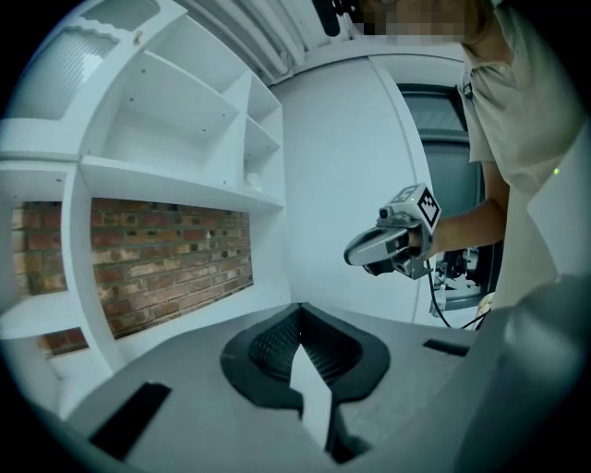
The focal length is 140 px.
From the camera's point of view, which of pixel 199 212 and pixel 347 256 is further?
pixel 199 212

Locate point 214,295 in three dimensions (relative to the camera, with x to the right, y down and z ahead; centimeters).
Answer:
(-43.0, 32.1, 64.1)

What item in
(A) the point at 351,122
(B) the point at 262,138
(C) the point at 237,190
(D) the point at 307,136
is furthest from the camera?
(D) the point at 307,136

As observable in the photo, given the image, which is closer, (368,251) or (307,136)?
(368,251)

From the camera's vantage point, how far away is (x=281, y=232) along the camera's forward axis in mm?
711

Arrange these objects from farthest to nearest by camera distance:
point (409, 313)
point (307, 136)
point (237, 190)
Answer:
point (307, 136), point (409, 313), point (237, 190)

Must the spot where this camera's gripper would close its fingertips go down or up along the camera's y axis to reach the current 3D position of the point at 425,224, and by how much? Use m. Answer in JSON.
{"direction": "up", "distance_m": 0.068}

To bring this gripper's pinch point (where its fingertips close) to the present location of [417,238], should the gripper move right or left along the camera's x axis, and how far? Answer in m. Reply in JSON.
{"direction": "right", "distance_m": 0.188}

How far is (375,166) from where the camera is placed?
0.789 meters

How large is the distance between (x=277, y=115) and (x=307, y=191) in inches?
21.15

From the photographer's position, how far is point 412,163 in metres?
0.688

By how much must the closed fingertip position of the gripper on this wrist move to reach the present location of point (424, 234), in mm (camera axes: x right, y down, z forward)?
(192, -54, 63)

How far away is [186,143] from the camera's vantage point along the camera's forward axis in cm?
43.4

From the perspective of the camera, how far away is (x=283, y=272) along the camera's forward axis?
0.717 m

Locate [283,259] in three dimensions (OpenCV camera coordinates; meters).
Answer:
(-0.070, 0.129, 0.715)

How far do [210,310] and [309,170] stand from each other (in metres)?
1.052

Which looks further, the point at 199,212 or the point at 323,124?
the point at 323,124

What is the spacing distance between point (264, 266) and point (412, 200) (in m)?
0.729

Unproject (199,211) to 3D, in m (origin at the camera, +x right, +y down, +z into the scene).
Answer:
(-0.470, -0.112, 0.591)

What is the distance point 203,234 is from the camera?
0.614m

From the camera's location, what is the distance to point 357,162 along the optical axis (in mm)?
833

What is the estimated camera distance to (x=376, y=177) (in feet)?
2.596

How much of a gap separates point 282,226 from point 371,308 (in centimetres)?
80.3

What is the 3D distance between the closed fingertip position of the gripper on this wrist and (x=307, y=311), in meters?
0.014

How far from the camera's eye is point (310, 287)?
99.8cm

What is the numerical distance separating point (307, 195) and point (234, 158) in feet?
2.107

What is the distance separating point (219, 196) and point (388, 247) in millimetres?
479
